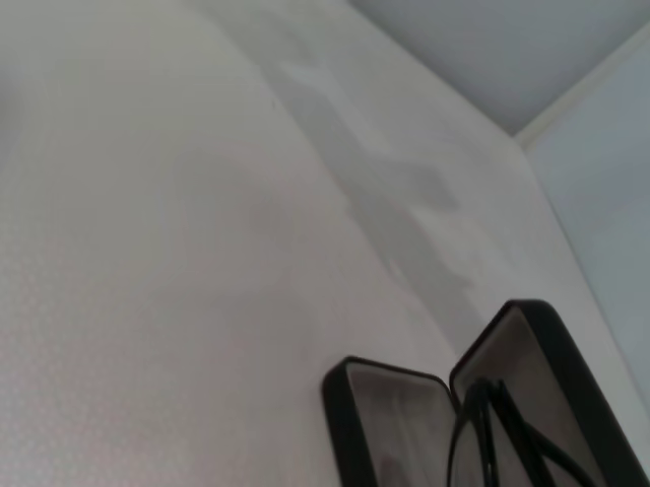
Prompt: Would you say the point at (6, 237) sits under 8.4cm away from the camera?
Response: No.

